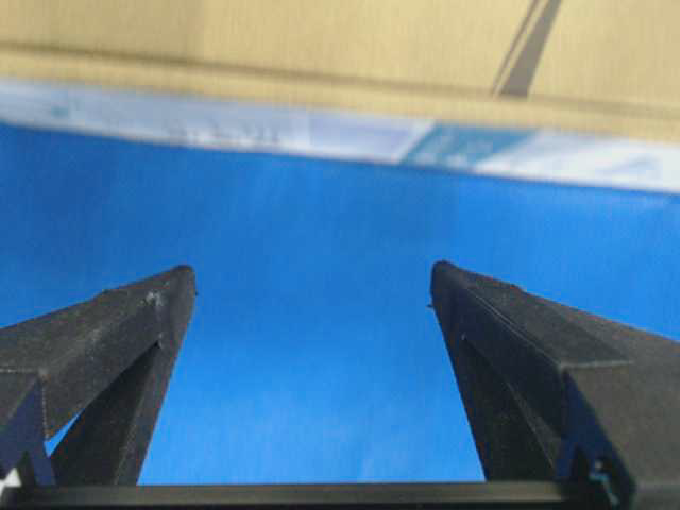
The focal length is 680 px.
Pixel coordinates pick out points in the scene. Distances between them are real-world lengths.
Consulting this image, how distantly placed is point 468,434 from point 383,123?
0.10 m

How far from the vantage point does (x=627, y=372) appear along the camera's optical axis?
9.2 centimetres

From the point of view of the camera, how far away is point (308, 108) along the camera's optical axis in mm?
135

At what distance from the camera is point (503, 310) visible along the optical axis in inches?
4.75

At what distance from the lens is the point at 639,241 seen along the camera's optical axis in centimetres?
20.3

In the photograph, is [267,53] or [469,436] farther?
[469,436]

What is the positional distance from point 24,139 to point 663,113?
0.557 feet

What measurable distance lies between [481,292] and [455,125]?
3.4 cm

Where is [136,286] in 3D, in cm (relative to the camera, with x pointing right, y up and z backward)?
(-4.1, -0.8, -14.4)

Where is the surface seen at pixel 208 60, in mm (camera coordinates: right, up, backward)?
(-23, 37, -131)

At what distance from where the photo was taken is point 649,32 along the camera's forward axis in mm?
128

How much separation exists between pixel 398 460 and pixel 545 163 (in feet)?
0.31

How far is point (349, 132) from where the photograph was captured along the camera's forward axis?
0.16 m

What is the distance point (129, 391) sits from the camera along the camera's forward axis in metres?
0.14

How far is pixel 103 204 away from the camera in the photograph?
7.89 inches

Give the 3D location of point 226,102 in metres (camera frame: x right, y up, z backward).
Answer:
(-0.021, 0.030, -0.138)

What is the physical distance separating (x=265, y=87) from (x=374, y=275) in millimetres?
85

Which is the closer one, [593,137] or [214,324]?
[593,137]

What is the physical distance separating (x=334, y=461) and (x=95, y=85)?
0.412 feet

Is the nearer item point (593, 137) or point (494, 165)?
point (593, 137)

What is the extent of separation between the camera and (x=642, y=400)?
87 millimetres
